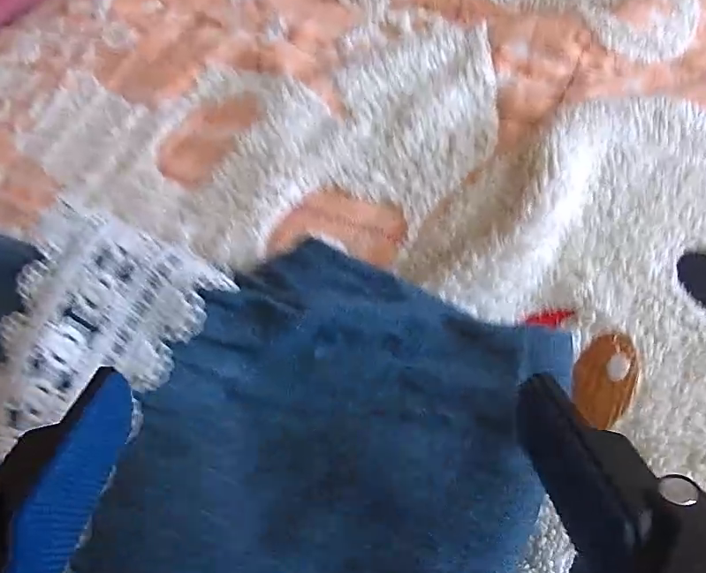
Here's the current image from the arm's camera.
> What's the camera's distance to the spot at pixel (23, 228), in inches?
9.7 in
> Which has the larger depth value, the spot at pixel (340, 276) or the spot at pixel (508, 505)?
The spot at pixel (340, 276)
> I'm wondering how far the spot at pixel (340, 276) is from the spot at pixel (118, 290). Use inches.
2.8 in
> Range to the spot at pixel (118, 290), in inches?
6.3 in
